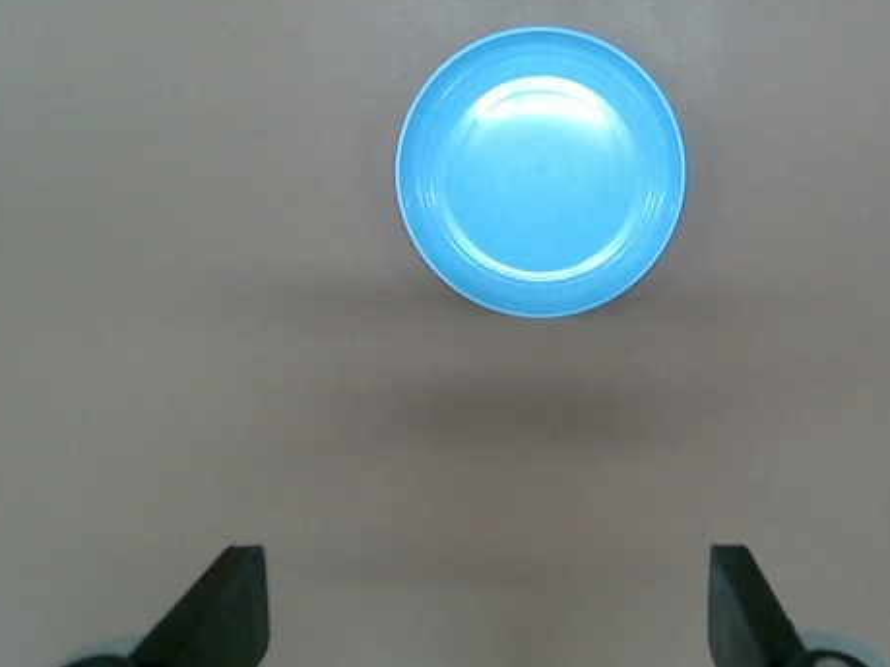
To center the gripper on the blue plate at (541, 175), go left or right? right
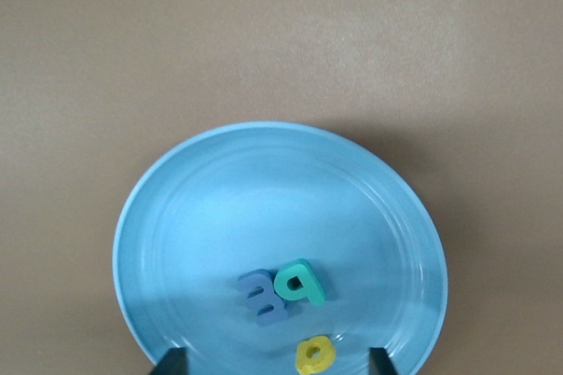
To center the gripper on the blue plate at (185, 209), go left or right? left
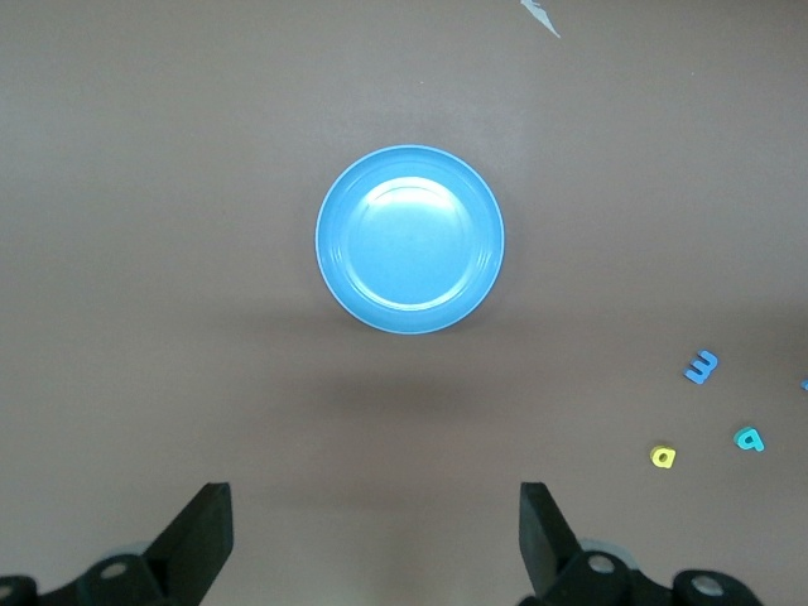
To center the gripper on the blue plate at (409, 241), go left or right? right
